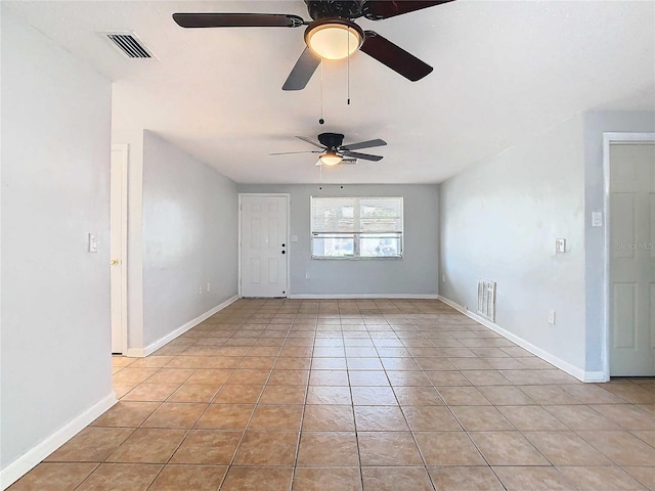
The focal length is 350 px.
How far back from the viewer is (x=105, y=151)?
7.89 feet

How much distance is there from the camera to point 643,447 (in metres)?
1.93

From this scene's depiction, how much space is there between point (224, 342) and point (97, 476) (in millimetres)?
2187

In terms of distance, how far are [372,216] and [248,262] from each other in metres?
2.59

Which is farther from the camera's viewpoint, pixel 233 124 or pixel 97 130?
pixel 233 124

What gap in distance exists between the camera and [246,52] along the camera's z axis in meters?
2.04

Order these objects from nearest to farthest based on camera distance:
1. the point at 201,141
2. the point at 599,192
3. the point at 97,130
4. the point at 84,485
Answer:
the point at 84,485, the point at 97,130, the point at 599,192, the point at 201,141

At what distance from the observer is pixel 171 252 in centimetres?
399

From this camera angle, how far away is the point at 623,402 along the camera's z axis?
2.47m

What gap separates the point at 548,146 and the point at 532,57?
158 cm

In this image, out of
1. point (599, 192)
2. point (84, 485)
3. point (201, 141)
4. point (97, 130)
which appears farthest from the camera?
point (201, 141)

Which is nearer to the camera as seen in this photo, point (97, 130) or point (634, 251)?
point (97, 130)

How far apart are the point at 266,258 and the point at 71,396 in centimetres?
479

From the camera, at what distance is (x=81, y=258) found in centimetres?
217

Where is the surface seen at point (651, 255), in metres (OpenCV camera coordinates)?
(2.72, 0.08, 2.93)

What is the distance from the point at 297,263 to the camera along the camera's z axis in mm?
6824

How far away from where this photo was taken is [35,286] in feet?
5.98

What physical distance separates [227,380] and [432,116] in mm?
2832

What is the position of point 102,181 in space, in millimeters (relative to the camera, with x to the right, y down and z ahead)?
(-1529, -435, 2373)

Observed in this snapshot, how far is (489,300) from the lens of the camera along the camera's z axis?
4.54m

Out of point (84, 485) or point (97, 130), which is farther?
point (97, 130)

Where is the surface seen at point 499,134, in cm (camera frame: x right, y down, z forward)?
(175, -113, 355)

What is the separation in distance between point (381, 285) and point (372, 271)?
1.10 ft
